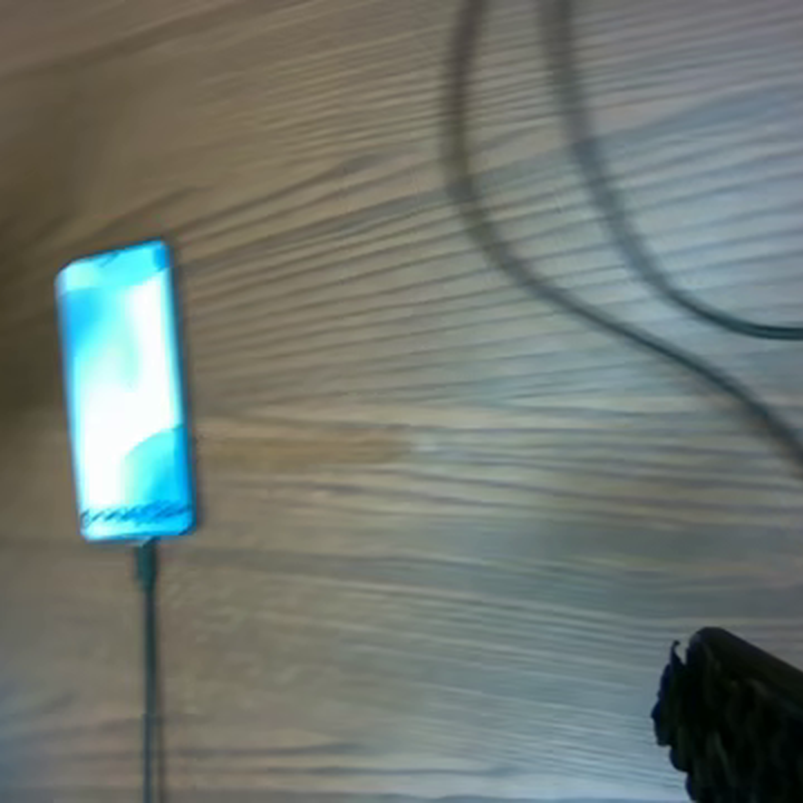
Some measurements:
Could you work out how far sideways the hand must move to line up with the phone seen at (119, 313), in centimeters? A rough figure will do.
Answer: Roughly 12 cm left.
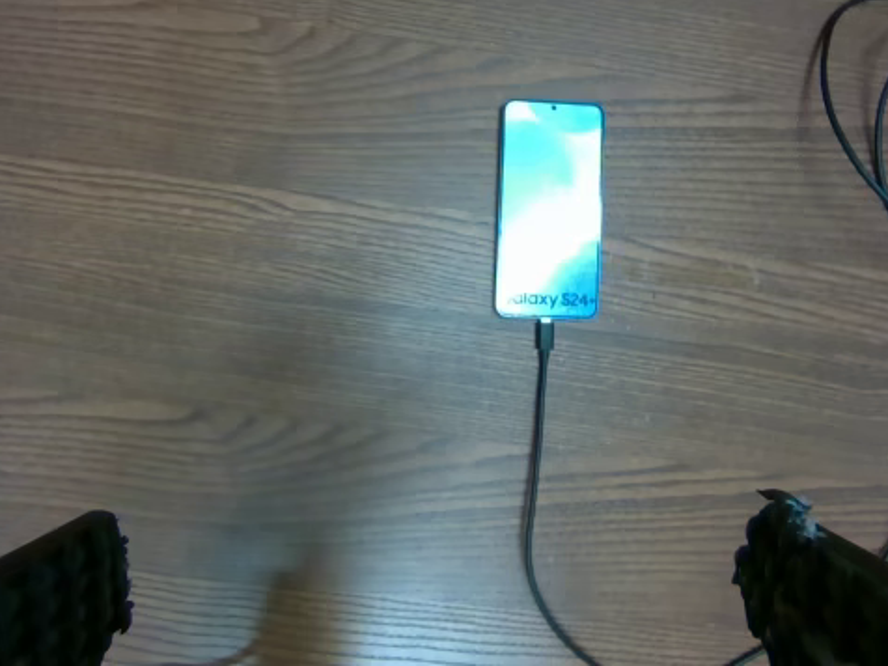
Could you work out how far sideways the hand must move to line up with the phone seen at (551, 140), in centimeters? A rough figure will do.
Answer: Roughly 10 cm right.
